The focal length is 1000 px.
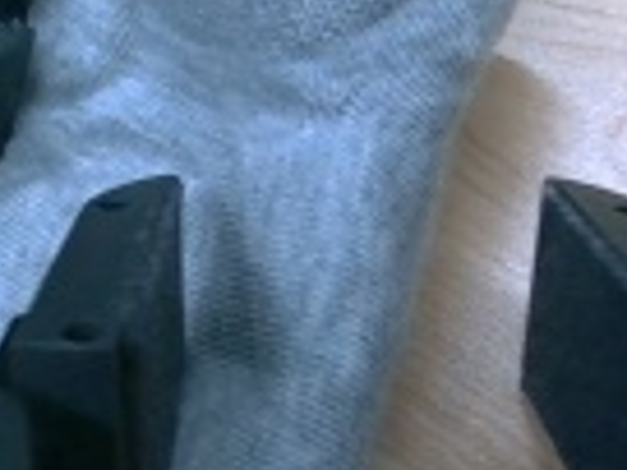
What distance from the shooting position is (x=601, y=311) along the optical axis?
8.1 cm

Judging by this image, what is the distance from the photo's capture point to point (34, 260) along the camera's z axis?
0.106 meters

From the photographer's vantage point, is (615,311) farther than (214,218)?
No

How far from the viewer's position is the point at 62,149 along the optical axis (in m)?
0.112

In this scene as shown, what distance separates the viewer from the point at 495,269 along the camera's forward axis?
11.7cm

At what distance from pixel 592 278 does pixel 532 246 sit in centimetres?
3.5

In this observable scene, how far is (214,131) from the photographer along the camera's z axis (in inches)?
4.16

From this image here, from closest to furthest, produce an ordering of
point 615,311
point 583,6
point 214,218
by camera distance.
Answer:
point 615,311 < point 214,218 < point 583,6

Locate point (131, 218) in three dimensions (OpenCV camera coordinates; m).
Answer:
(-0.016, -0.001, 0.086)

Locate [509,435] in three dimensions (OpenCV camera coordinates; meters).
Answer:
(0.021, 0.021, 0.108)

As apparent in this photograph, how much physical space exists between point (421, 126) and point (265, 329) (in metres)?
0.024

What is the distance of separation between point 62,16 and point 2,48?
1.3 cm

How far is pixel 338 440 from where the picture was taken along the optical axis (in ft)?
0.302

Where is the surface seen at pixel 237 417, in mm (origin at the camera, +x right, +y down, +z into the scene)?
(-7, 17, 94)

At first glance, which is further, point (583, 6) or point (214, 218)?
point (583, 6)

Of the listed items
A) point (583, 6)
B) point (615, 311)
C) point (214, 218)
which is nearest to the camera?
point (615, 311)

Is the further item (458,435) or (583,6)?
(583,6)

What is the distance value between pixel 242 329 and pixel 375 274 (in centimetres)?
1.4

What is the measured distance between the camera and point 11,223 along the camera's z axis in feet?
0.355

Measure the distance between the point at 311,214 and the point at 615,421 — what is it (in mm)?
33

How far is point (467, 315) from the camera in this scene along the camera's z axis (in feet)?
0.377

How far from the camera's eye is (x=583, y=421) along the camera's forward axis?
0.278ft

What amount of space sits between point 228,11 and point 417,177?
2.5cm
